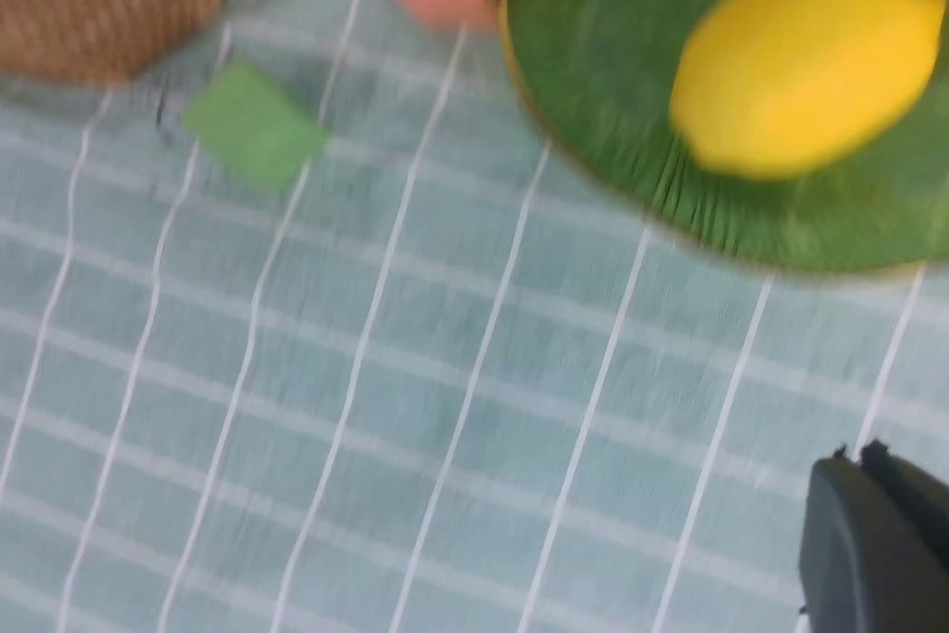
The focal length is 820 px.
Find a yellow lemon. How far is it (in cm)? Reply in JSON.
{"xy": [809, 52], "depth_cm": 24.4}
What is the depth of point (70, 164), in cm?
37.1
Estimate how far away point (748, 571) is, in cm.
30.0
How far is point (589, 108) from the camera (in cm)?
30.3
